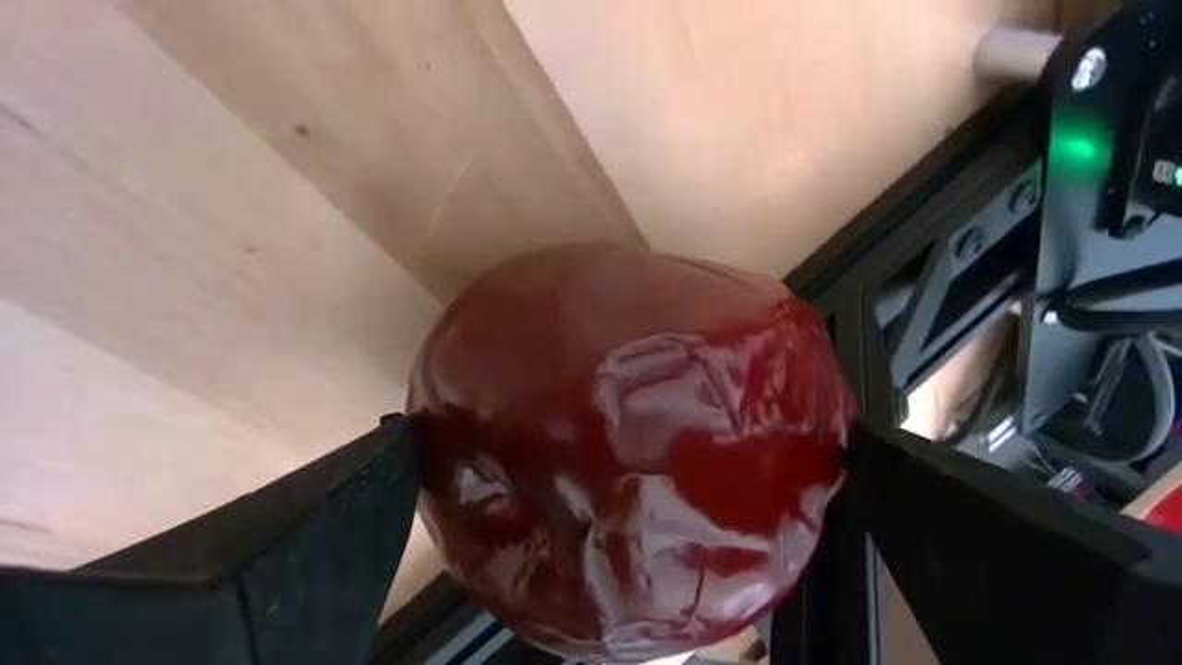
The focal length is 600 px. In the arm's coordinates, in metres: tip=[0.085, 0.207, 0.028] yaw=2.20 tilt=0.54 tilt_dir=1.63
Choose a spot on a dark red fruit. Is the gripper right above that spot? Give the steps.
Dark red fruit: at (628, 444)
Spot straight below the gripper: (645, 437)
Gap right in the image ≈ -0.011 m
Gap up in the image ≈ 0.017 m
Image right, in the arm's axes = (cos(yaw), sin(yaw)) = (cos(2.20), sin(2.20)) = (-0.589, 0.808)
Image up, in the arm's axes = (-sin(yaw), cos(yaw)) = (-0.808, -0.589)
Move = gap right × image right + gap up × image up = -0.011 × (-0.589, 0.808) + 0.017 × (-0.808, -0.589) = (-0.007, -0.019) m
New position = tip + move = (0.085, 0.207) + (-0.007, -0.019) = (0.078, 0.188) m
Length of the move = √((-0.007)² + (-0.019)²) = 0.02025 m
Lined up (within 0.02 m)? 0.02025 ≥ 0.02, so no
